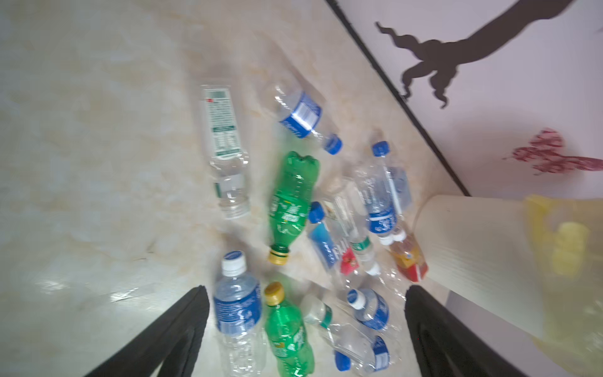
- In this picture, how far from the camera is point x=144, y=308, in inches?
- Around 11 inches.
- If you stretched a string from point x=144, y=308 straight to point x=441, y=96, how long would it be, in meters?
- The distance is about 0.66 meters.
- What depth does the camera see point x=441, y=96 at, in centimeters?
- It's 49 centimeters away.
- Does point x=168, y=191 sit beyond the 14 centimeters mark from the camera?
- yes
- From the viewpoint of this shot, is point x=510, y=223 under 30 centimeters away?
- no
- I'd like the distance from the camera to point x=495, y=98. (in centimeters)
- Point x=495, y=98 sits about 44 centimeters away.
